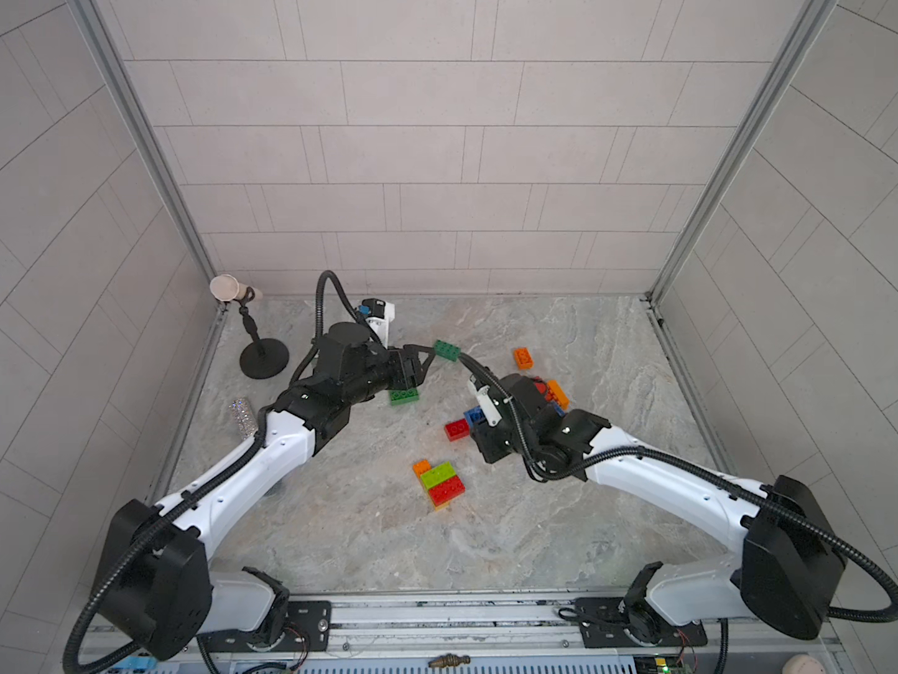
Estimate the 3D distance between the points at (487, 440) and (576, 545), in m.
0.29
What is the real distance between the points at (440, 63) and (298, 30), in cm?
24.9
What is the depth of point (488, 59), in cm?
81.6
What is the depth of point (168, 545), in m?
0.41
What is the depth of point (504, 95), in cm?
86.0
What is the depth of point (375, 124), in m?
0.91
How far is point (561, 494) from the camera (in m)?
0.88
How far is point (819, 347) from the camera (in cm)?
76.6
